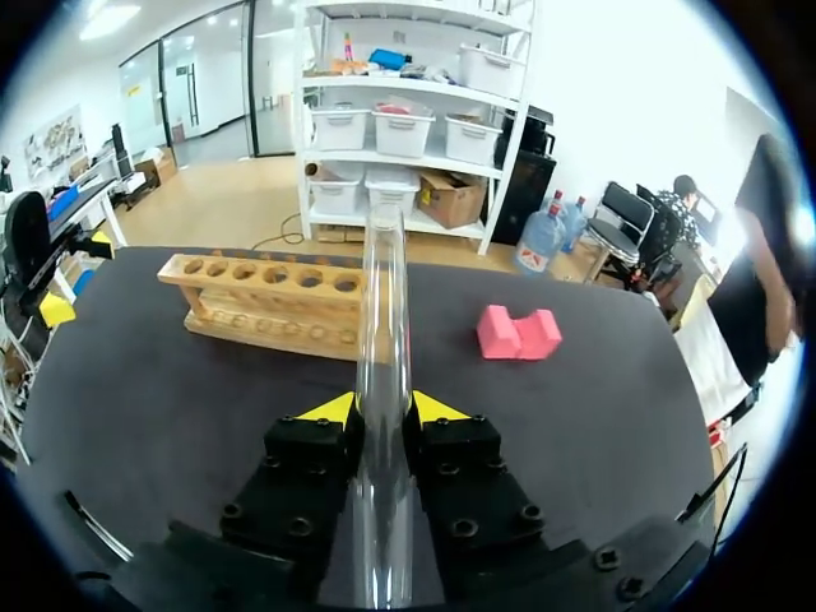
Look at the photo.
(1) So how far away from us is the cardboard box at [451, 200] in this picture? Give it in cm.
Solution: approximately 140.9 cm
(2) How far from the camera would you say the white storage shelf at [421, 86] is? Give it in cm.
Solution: approximately 97.8 cm
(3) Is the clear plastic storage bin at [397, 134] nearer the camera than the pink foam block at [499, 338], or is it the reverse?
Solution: the pink foam block
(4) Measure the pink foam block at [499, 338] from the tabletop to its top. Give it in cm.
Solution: approximately 3.8 cm
